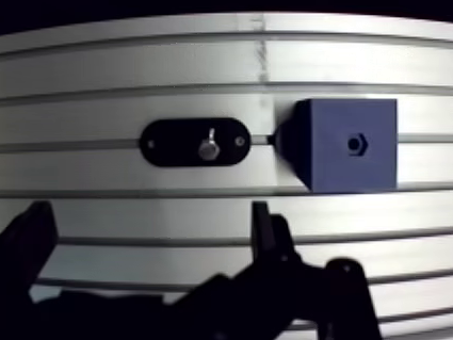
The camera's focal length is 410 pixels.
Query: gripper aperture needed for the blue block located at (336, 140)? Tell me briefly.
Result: roughly 7.4cm
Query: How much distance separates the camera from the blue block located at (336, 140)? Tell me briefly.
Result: 31.6cm, roughly.
